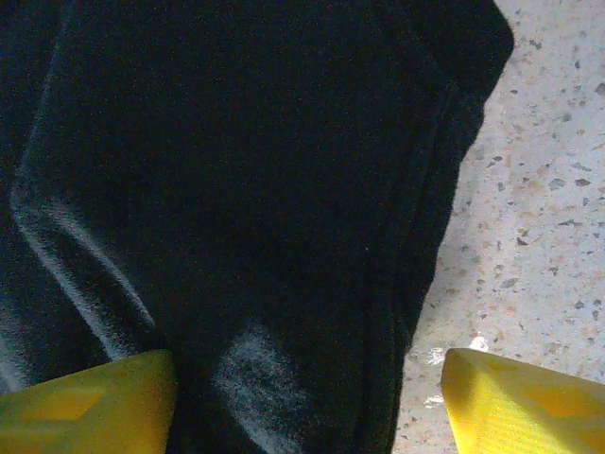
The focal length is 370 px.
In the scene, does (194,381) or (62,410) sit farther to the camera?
(194,381)

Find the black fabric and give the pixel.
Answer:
[285, 237]

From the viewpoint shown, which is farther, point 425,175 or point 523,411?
point 425,175

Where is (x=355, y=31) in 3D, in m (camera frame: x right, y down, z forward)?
(0.014, -0.055, 0.101)

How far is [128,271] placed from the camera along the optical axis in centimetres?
9.5

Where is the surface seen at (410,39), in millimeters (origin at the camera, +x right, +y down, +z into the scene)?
(29, -52, 100)

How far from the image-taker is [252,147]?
10.4 cm

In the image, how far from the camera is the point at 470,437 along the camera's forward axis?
8.0cm

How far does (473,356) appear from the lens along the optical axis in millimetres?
82

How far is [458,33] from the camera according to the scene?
99mm

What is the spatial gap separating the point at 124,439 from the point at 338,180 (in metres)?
0.077

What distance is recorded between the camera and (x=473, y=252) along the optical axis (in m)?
0.110

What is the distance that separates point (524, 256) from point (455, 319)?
0.090 feet

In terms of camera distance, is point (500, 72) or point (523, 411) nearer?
point (523, 411)

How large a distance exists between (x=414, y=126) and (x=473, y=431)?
76 millimetres

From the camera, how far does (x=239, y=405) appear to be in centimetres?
9.3

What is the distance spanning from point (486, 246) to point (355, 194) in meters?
0.042

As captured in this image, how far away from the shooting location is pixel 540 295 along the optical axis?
0.109 meters
